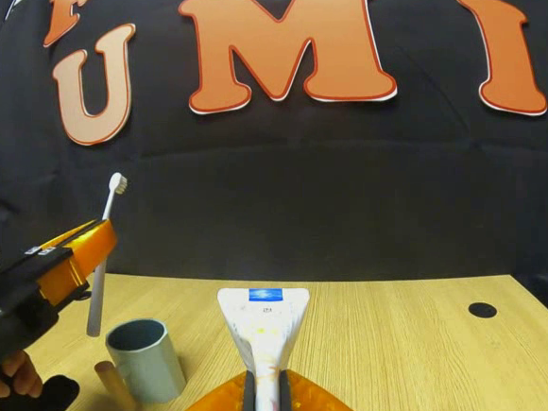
<question>Could you work out the distance between the small tan wooden coaster near column 115, row 385 and the pale wood-grain desk near column 410, row 368?
A) 33 centimeters
B) 55 centimeters</question>
<answer>A)</answer>
<question>Of the grey-green cylindrical cup near column 145, row 360 and the pale wood-grain desk near column 410, row 368, is the latter farther from the camera?
A) No
B) Yes</question>
<answer>B)</answer>
<question>How far are the surface at column 358, row 272 and the grey-green cylindrical cup near column 145, row 360 from each other?
A) 41 centimeters
B) 10 centimeters
C) 20 centimeters</question>
<answer>A)</answer>
<question>What's the camera-distance offset of the surface at column 153, row 288 beyond the small tan wooden coaster near column 115, row 385?
A) 56 centimeters
B) 36 centimeters</question>
<answer>B)</answer>
